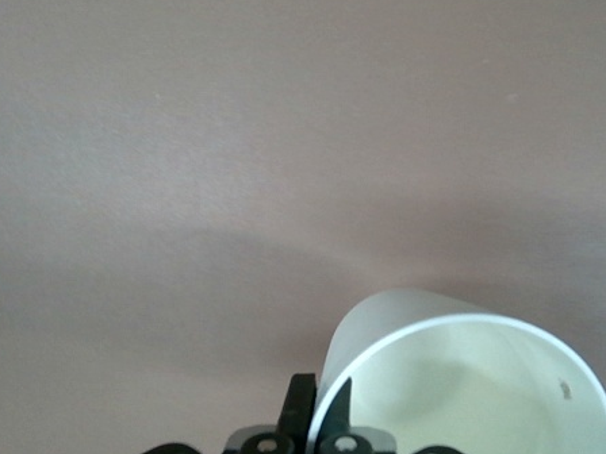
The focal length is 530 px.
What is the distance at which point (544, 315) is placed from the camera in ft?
0.835

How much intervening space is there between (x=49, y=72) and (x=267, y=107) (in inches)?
4.40

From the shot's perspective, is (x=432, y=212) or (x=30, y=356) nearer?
(x=432, y=212)

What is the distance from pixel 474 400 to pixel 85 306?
7.71 inches

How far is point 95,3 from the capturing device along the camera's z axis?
27.2 centimetres

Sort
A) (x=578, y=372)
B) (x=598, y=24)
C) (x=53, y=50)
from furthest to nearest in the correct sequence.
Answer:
(x=53, y=50), (x=598, y=24), (x=578, y=372)

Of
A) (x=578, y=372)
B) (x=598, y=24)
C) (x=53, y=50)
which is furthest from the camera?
(x=53, y=50)

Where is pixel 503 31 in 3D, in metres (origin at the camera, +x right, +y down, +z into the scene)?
(0.100, -0.097, 0.252)

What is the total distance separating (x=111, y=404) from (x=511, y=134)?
0.246 m

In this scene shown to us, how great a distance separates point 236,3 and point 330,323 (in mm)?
167

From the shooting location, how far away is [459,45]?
254 millimetres

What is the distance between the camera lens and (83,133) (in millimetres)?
275

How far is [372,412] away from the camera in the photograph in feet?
0.694

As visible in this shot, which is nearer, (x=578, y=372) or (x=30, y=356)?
(x=578, y=372)

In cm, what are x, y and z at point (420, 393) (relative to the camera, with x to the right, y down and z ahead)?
(4.8, 6.8, 21.1)

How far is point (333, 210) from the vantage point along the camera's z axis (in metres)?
0.263

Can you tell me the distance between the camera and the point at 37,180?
278 mm

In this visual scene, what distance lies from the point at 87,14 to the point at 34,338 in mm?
167

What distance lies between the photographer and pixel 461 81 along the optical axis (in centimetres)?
25.4

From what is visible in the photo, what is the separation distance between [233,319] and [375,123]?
12.2 cm

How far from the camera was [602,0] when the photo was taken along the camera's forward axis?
24.6 centimetres

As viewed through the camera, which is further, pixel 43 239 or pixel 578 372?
pixel 43 239

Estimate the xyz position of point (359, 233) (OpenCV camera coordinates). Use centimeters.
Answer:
(2.9, 0.3, 26.2)
